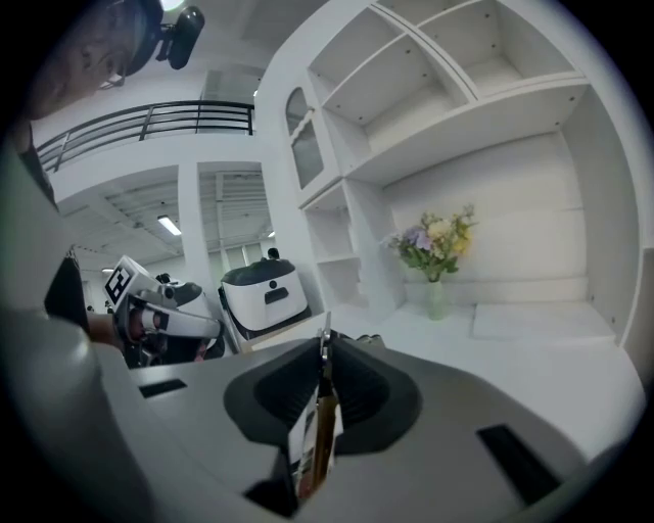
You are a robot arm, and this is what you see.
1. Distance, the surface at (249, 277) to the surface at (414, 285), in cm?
Between the surface at (249, 277) and the surface at (414, 285), the distance is 89.2 centimetres.
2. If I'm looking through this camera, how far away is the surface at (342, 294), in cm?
Measured from the camera, the surface at (342, 294) is 77.1 centimetres away.
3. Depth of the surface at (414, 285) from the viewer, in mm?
Relative to the camera, the surface at (414, 285) sits at a depth of 587 millimetres.
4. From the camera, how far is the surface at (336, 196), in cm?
The surface at (336, 196) appears at a camera distance of 57.7 centimetres.
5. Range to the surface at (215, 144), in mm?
The camera is separated from the surface at (215, 144) by 1306 millimetres.
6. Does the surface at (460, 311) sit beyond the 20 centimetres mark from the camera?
Yes.
